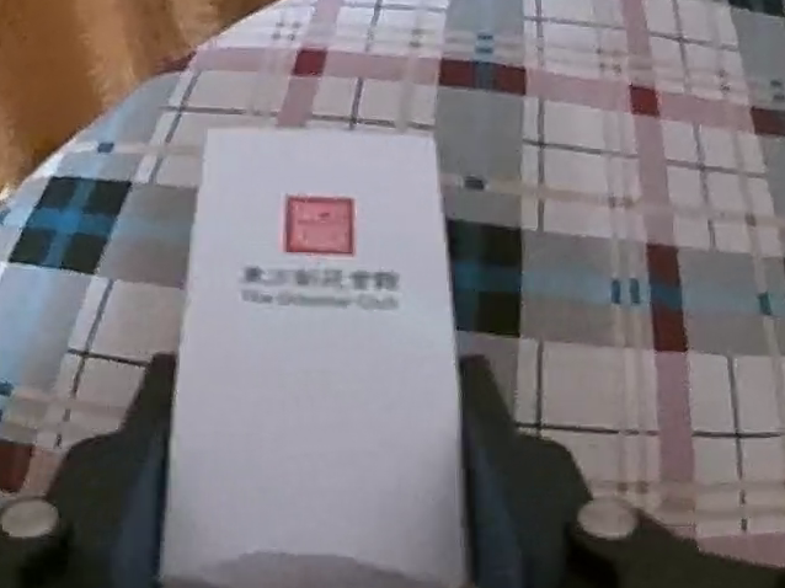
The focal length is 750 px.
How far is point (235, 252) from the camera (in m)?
0.113
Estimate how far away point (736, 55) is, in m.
0.178
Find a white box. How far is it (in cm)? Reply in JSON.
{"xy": [313, 482], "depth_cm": 9.3}
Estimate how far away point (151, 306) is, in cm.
13.9
